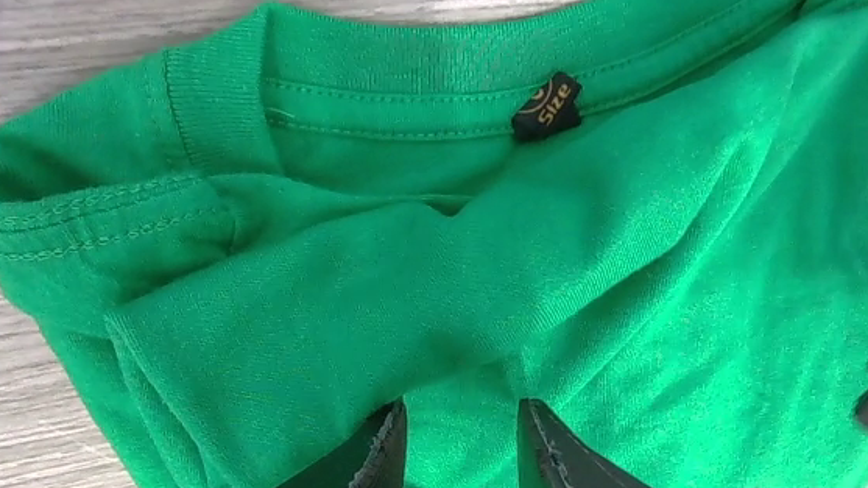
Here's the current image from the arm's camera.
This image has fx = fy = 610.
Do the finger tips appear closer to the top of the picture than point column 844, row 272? no
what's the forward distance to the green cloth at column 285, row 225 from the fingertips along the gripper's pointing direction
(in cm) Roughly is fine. 2cm
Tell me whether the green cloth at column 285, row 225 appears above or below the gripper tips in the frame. above
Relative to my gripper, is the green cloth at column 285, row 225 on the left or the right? left
